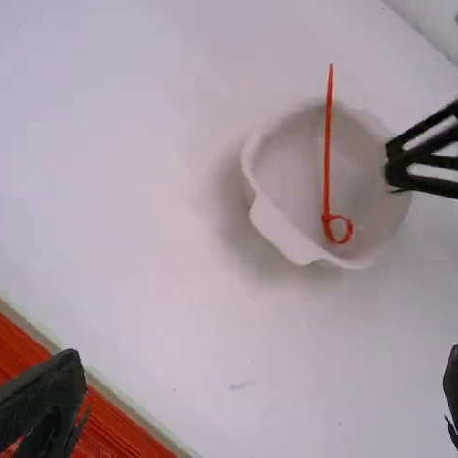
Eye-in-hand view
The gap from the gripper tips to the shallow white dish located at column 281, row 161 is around twenty-nine centimetres.
